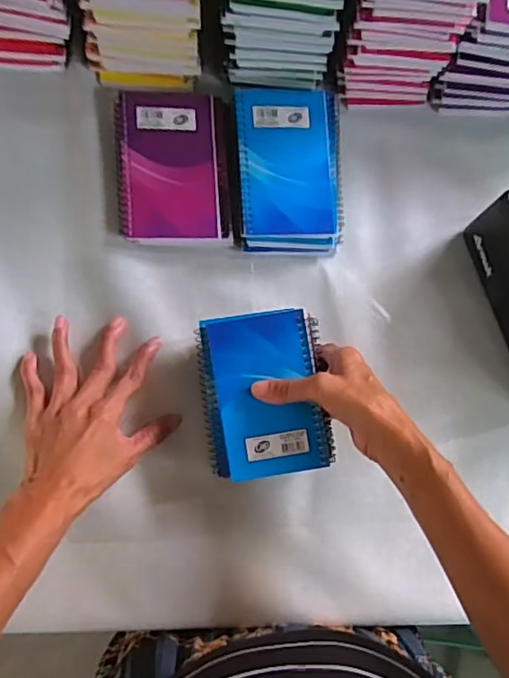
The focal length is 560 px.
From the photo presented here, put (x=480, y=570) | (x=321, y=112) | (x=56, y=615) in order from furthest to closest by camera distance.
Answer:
(x=321, y=112) → (x=56, y=615) → (x=480, y=570)

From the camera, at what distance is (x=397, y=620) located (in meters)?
0.498

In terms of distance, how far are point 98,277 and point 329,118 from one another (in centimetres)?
25.6

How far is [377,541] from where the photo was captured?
19.64 inches

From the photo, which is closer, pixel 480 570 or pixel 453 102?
pixel 480 570

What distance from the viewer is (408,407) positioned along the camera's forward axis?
527mm

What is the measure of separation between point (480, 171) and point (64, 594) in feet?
1.862

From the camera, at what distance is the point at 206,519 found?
19.68 inches

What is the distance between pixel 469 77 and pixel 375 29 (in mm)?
130

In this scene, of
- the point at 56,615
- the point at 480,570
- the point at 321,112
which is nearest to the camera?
the point at 480,570

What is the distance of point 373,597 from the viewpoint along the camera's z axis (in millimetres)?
496

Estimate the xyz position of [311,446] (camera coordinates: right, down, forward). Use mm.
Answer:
(47, 88, 441)

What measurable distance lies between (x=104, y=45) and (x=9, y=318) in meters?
0.245

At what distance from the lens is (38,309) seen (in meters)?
0.525

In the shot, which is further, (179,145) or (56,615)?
(179,145)

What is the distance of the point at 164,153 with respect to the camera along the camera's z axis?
537 mm

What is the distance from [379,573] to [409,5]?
1.562ft

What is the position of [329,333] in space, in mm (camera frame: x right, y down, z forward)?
(72, -3, 533)

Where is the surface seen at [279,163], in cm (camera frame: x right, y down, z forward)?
(2.5, -15.5, 53.3)

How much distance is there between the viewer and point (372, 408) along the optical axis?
15.86 inches

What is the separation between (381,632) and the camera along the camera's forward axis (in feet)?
1.547

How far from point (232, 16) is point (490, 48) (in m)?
0.228

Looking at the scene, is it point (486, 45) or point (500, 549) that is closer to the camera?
point (500, 549)
